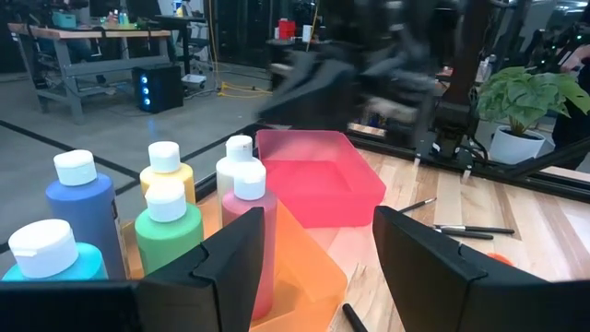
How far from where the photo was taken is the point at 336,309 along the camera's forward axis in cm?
29.9

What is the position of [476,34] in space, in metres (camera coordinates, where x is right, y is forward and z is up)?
(0.319, 0.525, 0.238)

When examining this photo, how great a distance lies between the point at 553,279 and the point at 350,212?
0.924 ft

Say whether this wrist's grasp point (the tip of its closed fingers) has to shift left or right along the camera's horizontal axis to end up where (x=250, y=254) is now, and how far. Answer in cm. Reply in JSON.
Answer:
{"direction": "left", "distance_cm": 2.3}

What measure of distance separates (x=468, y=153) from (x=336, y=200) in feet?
1.414

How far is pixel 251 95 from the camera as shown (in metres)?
4.437

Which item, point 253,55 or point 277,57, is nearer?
point 277,57

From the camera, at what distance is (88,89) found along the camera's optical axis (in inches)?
131.60

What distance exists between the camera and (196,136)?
9.628 feet

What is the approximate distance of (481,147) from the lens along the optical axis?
0.692 m

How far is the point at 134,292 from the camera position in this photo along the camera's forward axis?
3.4cm

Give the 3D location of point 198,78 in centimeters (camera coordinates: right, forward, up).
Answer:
(-144.6, 439.0, 132.7)

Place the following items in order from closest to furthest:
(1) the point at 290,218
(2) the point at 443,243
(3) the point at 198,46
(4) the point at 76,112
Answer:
1. (2) the point at 443,243
2. (1) the point at 290,218
3. (4) the point at 76,112
4. (3) the point at 198,46

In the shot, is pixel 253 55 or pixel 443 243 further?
pixel 253 55

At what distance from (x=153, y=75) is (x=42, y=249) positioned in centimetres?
362.0

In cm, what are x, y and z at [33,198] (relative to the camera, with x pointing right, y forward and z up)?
(-165.7, 186.0, -18.8)

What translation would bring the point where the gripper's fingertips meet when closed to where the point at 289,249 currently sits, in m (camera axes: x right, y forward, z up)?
(-0.019, 0.270, -0.083)

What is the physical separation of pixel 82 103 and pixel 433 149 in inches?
162.10

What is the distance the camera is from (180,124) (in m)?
3.206

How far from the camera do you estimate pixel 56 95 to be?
309.8 centimetres

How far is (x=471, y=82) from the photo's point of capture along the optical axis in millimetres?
570

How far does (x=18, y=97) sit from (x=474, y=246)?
4830 mm

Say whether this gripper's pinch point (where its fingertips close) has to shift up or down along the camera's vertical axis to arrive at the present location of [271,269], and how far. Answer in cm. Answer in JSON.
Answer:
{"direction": "down", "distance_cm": 8.1}

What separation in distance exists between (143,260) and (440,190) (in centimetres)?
54.1

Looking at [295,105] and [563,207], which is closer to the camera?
[295,105]

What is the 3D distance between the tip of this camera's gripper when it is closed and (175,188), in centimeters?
15.5

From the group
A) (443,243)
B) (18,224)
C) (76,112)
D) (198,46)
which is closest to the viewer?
(443,243)
